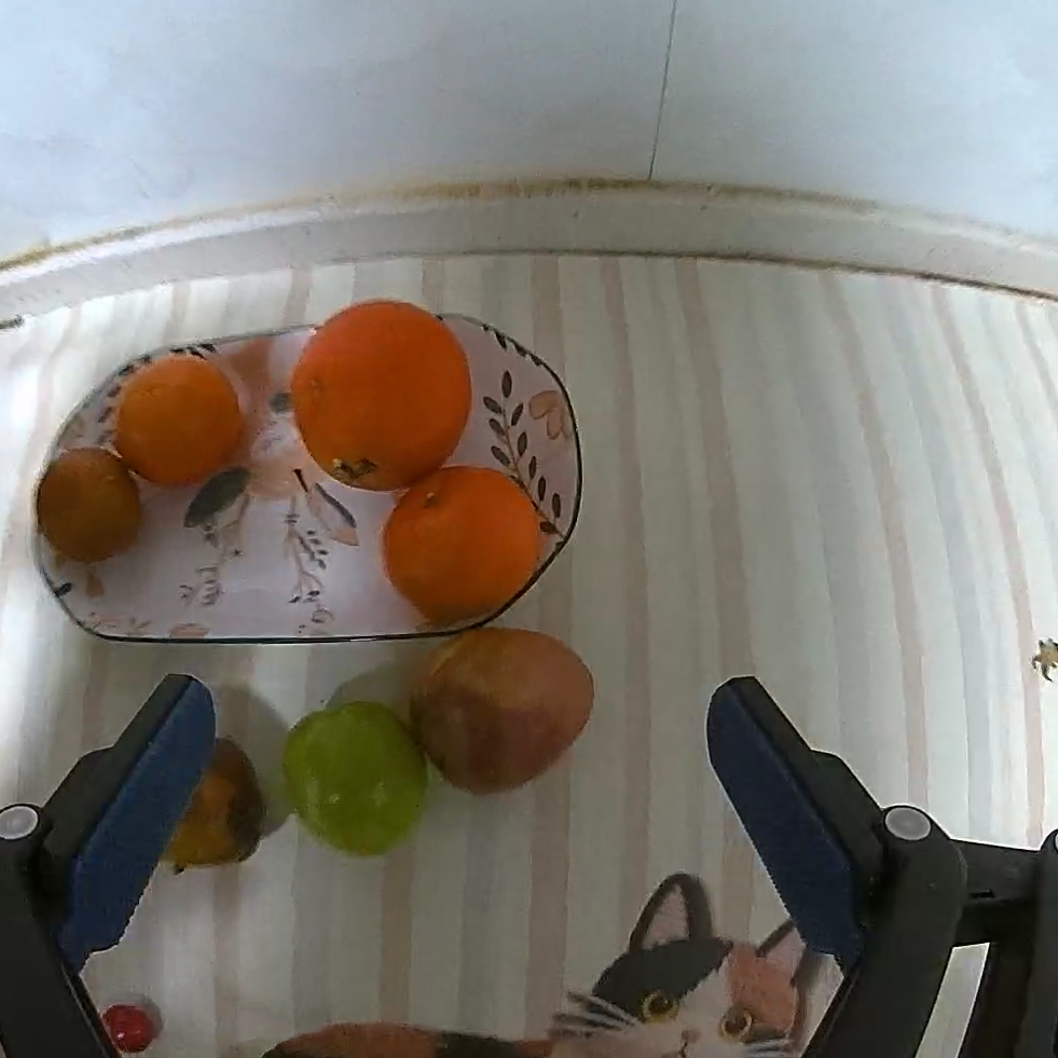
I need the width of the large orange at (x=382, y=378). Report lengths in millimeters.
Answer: ~73 millimeters
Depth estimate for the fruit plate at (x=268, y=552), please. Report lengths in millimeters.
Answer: ~308 millimeters
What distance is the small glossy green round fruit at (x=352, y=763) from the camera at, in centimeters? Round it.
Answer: ~23 centimeters
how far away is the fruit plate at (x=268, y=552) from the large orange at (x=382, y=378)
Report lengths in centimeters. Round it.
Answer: ~11 centimeters
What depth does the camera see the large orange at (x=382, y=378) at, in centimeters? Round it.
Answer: ~25 centimeters
